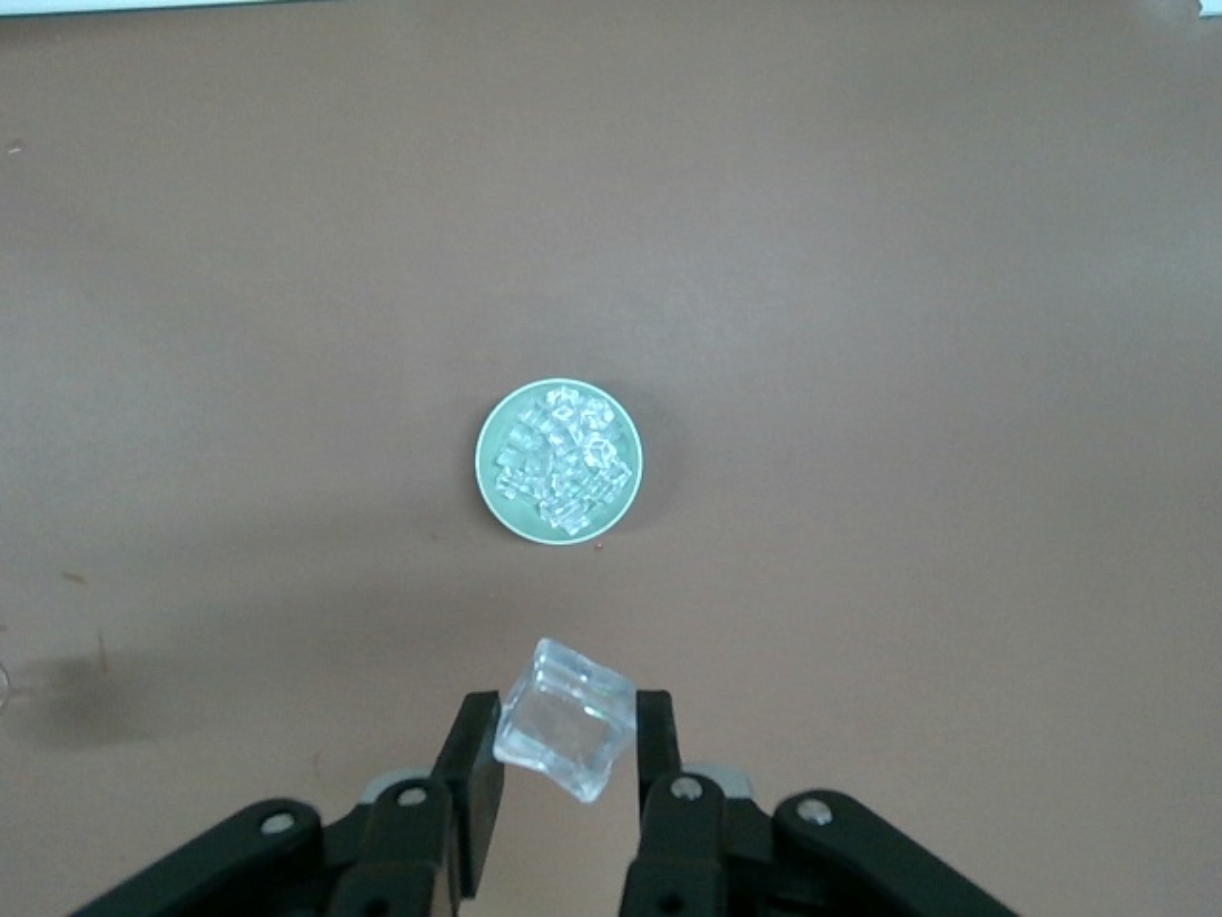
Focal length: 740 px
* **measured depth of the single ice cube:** 170 millimetres
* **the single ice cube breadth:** 30 millimetres
